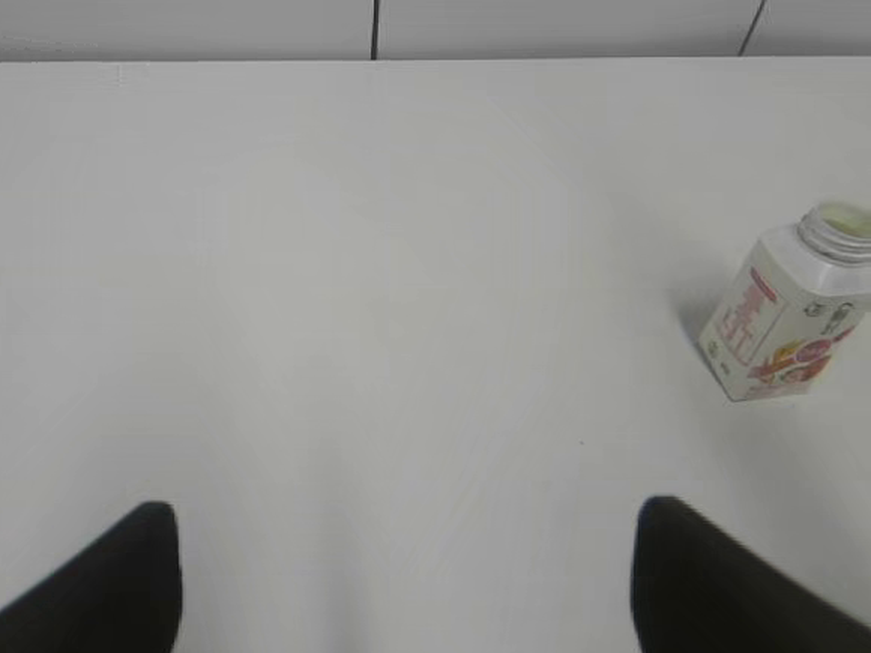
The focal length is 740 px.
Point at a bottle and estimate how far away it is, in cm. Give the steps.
Location: (789, 311)
Edge pixels: (744, 260), (843, 340)
Apparent size = sqrt((843 - 744)^2 + (340 - 260)^2) = 127 px
True size: about 6.8 cm
Depth = focal length * true size / apparent size = 740 * 6.8 / 127 = 39.6 cm
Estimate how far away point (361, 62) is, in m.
0.697
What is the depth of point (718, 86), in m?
0.712
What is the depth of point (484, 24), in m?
0.716
